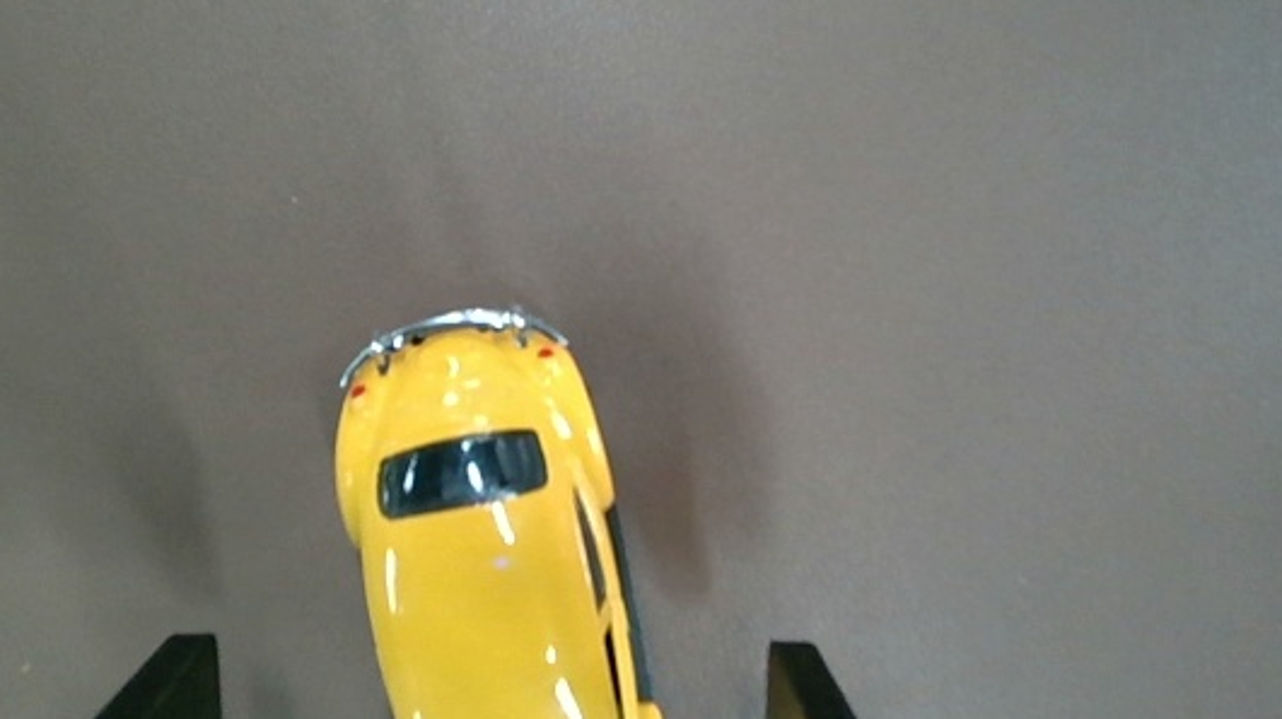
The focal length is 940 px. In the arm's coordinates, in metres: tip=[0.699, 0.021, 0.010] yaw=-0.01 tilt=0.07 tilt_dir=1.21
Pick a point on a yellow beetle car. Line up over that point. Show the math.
Yellow beetle car: pixel (503, 616)
Where the gripper would land: (501, 661)
Offset right in the image: about 0.001 m
Offset up in the image: about 0.016 m
Image right, in the arm's axes = (cos(yaw), sin(yaw)) = (cos(-0.01), sin(-0.01)) = (1.000, -0.010)
Image up, in the arm's axes = (-sin(yaw), cos(yaw)) = (0.010, 1.000)
Move = offset right * image right + offset up * image up = 0.001 * (1.000, -0.010) + 0.016 * (0.010, 1.000) = (0.001, 0.016) m
Target = tip + move = (0.699, 0.021) + (0.001, 0.016) = (0.700, 0.037) m
Length of the move = sqrt(0.001^2 + 0.016^2) = 0.016 m
Lined up before the move (within 0.02 m)? 0.016 < 0.02, so yes
